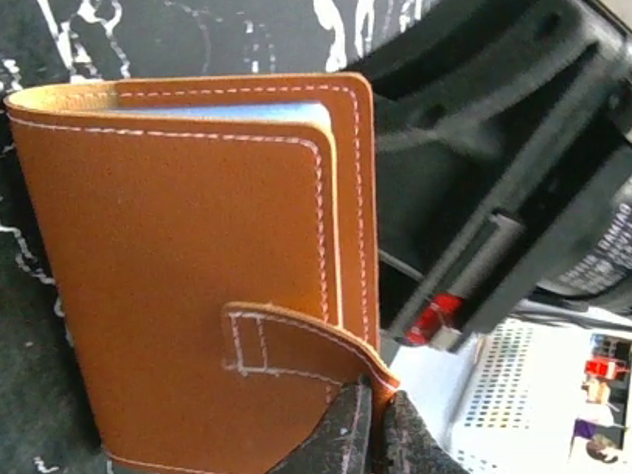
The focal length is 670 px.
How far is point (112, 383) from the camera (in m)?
0.174
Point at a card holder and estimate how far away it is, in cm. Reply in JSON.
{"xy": [197, 176], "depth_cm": 13.7}
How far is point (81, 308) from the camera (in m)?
0.161
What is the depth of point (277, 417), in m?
0.171
